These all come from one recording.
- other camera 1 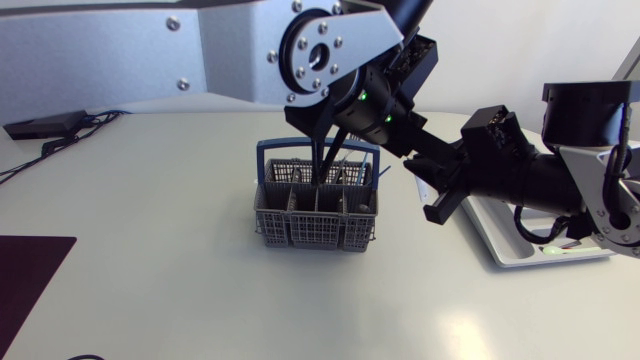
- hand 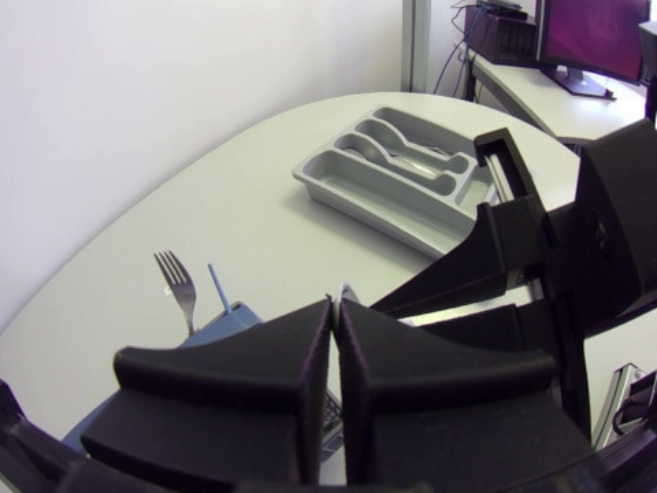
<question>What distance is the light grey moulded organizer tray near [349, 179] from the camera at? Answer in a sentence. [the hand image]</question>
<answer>Its depth is about 531 mm.</answer>
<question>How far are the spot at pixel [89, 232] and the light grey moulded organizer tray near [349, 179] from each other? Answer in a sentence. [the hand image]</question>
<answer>It comes to 562 mm.</answer>
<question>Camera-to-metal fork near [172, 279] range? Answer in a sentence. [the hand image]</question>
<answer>It's about 256 mm away.</answer>
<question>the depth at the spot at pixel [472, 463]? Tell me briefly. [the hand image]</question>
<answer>31 mm from the camera.</answer>
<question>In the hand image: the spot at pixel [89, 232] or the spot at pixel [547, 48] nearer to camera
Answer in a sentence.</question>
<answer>The closer one is the spot at pixel [89, 232].</answer>
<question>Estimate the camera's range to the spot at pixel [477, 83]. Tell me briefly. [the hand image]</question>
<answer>Around 1164 mm.</answer>
